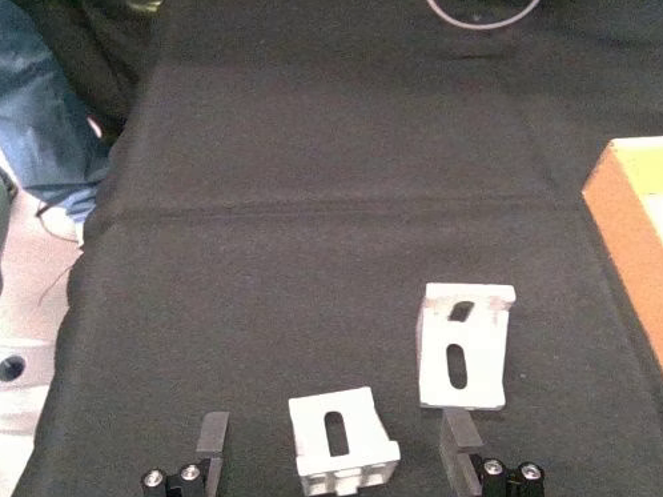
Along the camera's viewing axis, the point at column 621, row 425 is 23 cm out.
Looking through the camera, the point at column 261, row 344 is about 25 cm away.
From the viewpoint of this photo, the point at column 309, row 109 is 34 cm away.
